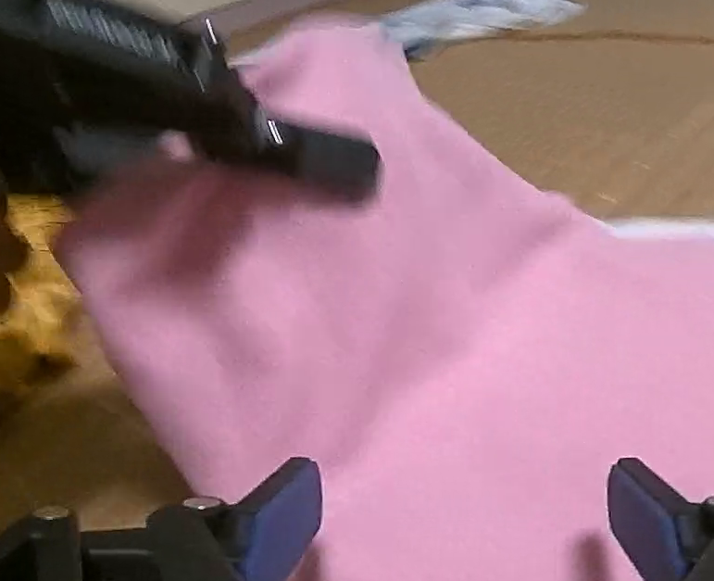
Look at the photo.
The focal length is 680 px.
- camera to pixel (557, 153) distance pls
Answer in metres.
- 0.452 metres or so.
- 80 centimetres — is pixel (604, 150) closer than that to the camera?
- Yes
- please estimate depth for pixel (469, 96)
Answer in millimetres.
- 641 millimetres from the camera.
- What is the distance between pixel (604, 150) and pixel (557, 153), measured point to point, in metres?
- They're about 0.033 metres apart.
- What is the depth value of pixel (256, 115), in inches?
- Close to 5.4 inches.
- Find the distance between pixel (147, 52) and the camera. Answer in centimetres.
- It's roughly 11.8 centimetres from the lens.
